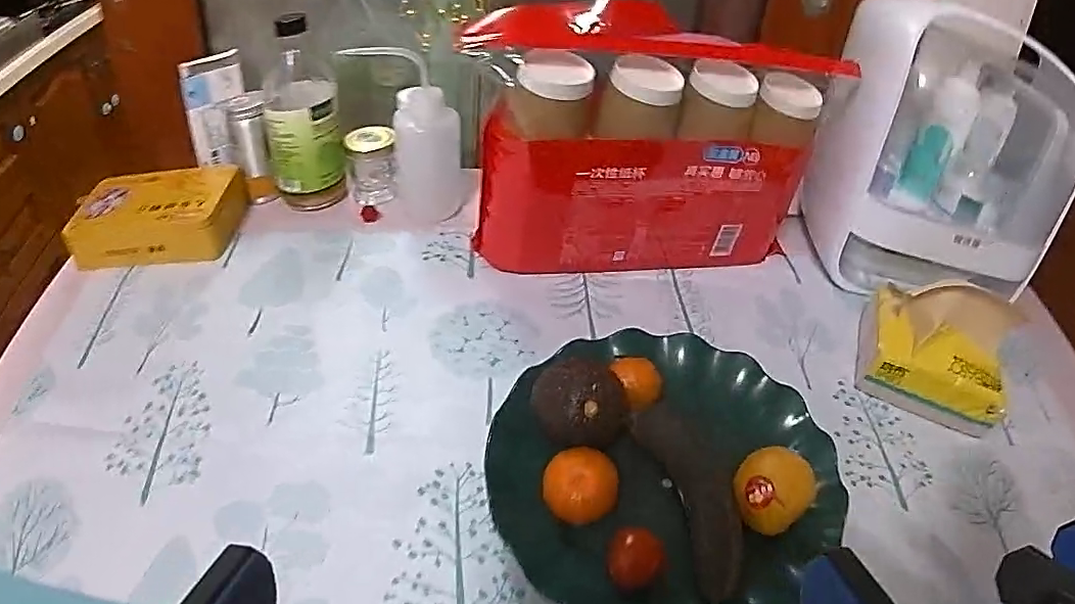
In reality, the small orange fruit at x=582, y=482 is 45 millimetres wide.
Side to side, the width of the dark avocado at x=576, y=399 is about 61 millimetres.
The 3D distance between the small orange fruit at x=582, y=482 and the dark avocado at x=576, y=399 comes to 49 millimetres.
